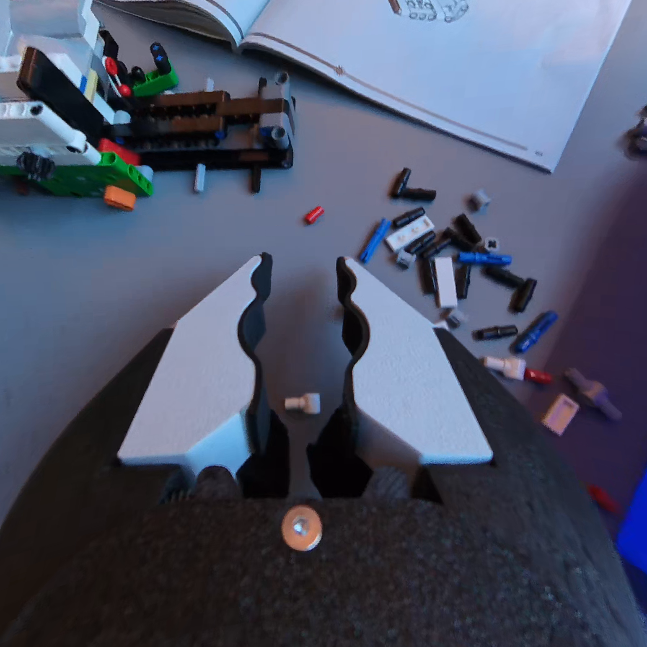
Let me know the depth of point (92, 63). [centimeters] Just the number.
14.1
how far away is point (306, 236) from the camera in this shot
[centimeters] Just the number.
17.5
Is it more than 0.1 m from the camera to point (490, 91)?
yes
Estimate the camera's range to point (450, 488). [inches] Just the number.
2.4
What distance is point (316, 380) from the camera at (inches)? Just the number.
6.5
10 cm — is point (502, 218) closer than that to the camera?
no
